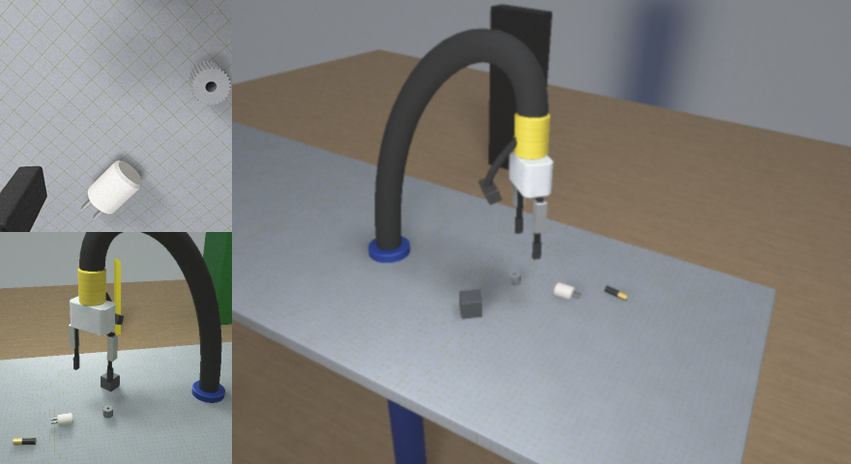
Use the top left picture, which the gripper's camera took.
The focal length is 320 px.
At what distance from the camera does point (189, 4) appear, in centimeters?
21.0 cm

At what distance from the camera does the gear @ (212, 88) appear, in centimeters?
21.4 cm

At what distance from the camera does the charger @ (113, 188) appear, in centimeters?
24.3 cm

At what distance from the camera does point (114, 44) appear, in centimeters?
22.6 cm

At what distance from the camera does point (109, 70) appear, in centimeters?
23.4 cm

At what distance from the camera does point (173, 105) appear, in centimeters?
23.7 cm

